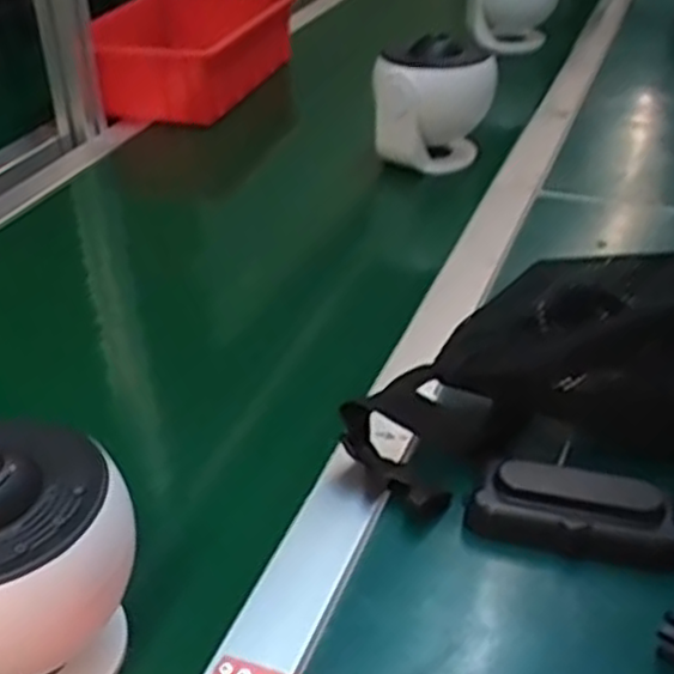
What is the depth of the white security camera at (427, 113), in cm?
90.6
